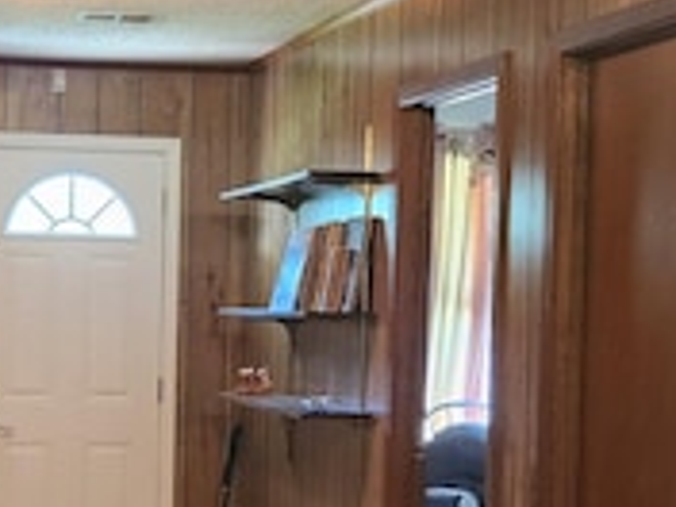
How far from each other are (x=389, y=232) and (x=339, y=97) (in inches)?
29.0

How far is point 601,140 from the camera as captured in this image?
3.70m

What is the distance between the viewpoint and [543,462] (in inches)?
148

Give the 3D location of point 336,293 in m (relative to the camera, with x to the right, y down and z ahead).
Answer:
(-0.01, 0.13, 5.12)

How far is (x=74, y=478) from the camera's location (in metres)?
6.38

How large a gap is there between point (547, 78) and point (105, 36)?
93.5 inches

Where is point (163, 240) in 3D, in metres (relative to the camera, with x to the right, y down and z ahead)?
(-0.73, -0.06, 6.50)

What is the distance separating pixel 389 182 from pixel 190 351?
75.8 inches

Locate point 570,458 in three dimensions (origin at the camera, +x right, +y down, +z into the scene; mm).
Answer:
(531, 479, 3705)

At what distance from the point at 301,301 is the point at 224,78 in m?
1.54

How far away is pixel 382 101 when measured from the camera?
5.00 metres

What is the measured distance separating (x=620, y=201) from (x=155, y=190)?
10.5 ft

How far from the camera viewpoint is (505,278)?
4.04 metres

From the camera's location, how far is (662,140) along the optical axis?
3.43 m

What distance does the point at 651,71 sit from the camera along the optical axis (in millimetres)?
3498

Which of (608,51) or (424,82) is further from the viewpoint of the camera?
(424,82)

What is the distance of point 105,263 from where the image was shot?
6.43 metres

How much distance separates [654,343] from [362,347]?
5.80 ft

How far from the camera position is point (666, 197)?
3.40 metres
